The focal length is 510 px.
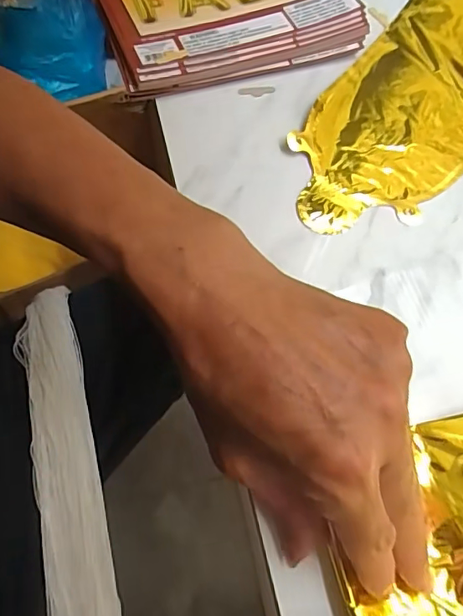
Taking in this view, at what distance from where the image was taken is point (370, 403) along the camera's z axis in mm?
200

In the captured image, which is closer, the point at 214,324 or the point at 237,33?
the point at 214,324

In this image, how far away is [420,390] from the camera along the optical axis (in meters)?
0.29

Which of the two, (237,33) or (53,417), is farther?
(53,417)

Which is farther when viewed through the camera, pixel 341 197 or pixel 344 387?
pixel 341 197

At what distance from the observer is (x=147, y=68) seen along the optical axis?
13.85 inches

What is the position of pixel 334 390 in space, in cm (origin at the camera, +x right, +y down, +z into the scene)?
(3.7, 2.9, 20.0)

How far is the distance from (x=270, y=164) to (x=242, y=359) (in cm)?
19.2

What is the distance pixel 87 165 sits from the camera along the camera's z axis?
0.806ft

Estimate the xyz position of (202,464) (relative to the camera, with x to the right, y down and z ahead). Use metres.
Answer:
(-0.051, 0.245, 0.870)

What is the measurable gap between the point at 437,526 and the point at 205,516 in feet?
2.10

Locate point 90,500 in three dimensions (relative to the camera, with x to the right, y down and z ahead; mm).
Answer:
(-120, 157, 448)

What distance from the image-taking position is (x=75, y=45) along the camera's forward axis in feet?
2.89

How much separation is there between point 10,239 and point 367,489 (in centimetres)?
64.0

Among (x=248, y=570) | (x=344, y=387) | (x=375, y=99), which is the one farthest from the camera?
(x=248, y=570)

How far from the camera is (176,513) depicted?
0.86 m

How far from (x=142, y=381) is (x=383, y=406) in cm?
31.9

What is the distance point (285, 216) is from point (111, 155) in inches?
5.05

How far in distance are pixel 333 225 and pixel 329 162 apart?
5.1cm

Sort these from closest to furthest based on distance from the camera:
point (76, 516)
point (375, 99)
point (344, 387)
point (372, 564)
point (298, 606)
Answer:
point (344, 387) → point (372, 564) → point (298, 606) → point (375, 99) → point (76, 516)

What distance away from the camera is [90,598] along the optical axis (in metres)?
0.42

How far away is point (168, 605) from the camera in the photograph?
81.4cm

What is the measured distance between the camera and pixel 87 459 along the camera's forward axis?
1.489 feet
